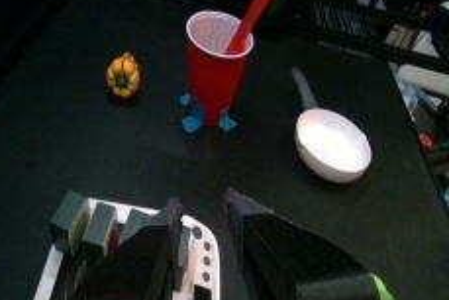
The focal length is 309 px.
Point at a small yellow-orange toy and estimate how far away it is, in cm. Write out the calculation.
Location: (124, 77)
Endpoints: (107, 85), (137, 70)
Apparent size = sqrt((137 - 107)**2 + (85 - 70)**2) = 34 px
True size ~ 5.3 cm
Depth = focal length * true size / apparent size = 309 * 5.3 / 34 = 48.2 cm
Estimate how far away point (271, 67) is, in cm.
63.1
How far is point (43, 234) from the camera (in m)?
0.367
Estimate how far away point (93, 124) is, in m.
0.474
